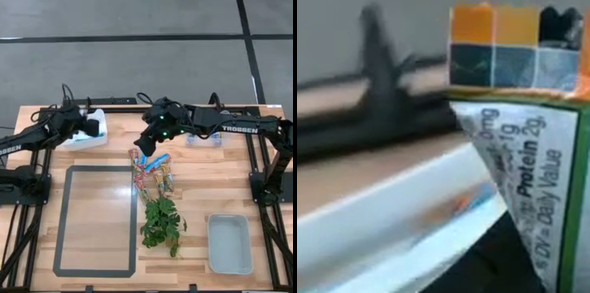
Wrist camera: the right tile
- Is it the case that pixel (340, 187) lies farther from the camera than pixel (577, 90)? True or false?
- True
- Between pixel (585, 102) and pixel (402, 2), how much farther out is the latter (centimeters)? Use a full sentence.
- Pixel (402, 2) is farther from the camera than pixel (585, 102) by 137.3cm.
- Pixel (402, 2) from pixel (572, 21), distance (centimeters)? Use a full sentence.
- A string stretched from pixel (402, 2) to pixel (572, 21) would measure 142.4cm.
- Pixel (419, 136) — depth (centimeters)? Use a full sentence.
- Relative to the camera, pixel (419, 136) sits at a depth of 28.9cm.
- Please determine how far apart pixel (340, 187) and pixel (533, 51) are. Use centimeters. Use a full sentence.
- Measured in 3D, the distance from pixel (340, 187) to pixel (533, 51) is 22.4cm.
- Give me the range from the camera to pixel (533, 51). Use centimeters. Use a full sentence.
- The photo places pixel (533, 51) at a depth of 6.5cm.
